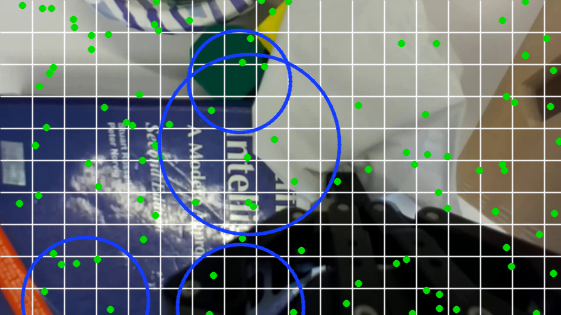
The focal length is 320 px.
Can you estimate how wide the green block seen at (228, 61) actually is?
about 38 mm
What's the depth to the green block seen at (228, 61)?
about 163 mm
